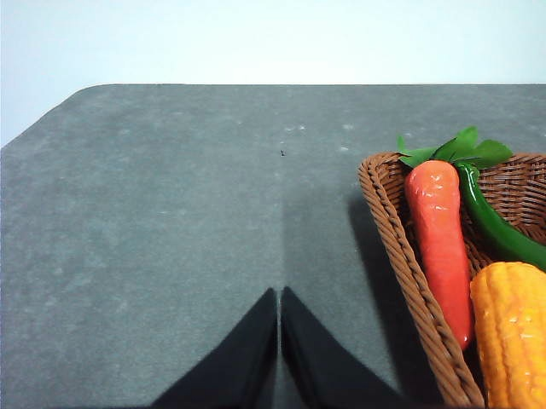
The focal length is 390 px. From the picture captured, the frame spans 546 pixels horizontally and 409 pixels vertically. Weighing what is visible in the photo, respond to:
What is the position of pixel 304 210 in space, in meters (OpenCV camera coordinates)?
(0.020, 0.007, 0.378)

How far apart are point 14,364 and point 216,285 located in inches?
5.17

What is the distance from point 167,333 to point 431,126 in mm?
462

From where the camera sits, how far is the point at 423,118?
23.09 inches

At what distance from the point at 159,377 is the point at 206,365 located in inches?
6.90

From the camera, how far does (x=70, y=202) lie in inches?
15.05

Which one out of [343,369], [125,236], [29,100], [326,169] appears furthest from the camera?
[29,100]

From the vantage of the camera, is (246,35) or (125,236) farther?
(246,35)

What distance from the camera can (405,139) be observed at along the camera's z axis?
20.46 inches

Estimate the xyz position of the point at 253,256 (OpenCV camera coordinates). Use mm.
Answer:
(-25, 43, 321)

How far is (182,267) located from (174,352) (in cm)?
7.7

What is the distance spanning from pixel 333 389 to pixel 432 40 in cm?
74.7

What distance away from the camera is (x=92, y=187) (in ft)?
1.33

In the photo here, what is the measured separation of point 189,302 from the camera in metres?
0.28

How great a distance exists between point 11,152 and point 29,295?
27.4 cm

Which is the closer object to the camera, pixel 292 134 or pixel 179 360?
pixel 179 360

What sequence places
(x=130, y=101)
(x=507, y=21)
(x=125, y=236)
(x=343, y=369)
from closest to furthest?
(x=343, y=369) → (x=125, y=236) → (x=130, y=101) → (x=507, y=21)

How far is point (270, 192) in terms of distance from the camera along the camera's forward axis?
40.4 cm

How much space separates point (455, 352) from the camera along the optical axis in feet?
0.57

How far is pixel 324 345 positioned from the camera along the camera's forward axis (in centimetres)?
8.8

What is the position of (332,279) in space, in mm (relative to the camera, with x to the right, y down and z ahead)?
(37, 59, 299)

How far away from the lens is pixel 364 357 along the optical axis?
24.2 centimetres
